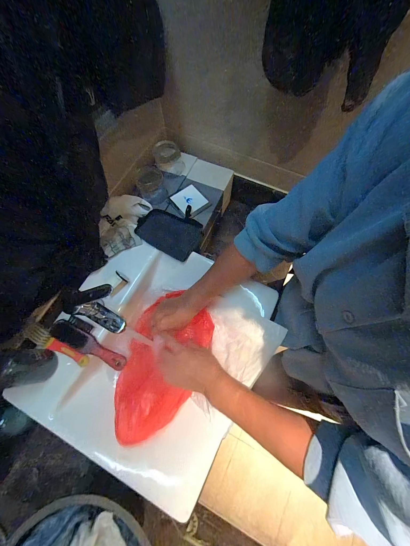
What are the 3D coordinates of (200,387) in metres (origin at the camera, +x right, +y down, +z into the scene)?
(-0.007, 0.200, 0.371)

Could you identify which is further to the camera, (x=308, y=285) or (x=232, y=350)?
(x=232, y=350)

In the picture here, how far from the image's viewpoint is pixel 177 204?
0.54m

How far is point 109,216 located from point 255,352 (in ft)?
1.48

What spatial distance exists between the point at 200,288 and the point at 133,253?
17.9 centimetres

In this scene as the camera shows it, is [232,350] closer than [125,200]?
Yes

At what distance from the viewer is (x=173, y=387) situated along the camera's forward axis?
0.41m

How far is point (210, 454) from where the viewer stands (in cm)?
43.3

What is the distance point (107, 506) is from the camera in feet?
1.04

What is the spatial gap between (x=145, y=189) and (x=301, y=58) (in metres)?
0.38

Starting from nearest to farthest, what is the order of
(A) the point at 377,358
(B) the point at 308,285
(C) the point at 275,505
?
1. (A) the point at 377,358
2. (B) the point at 308,285
3. (C) the point at 275,505

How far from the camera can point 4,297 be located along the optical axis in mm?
397

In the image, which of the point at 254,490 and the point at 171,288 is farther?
the point at 254,490

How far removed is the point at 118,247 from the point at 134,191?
14.8cm

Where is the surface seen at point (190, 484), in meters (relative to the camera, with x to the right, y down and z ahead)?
(-0.026, 0.383, 0.386)

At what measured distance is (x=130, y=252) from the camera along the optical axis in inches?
19.54

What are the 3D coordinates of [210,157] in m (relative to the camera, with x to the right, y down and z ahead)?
(0.015, -0.323, 0.596)

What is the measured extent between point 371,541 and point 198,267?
44.9cm

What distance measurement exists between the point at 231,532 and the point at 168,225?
1.13 metres

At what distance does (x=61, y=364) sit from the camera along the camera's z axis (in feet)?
1.41

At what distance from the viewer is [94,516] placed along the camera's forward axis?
0.32 m

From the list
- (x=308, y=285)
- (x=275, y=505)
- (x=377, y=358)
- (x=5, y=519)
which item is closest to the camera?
(x=377, y=358)

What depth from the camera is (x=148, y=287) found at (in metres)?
0.52
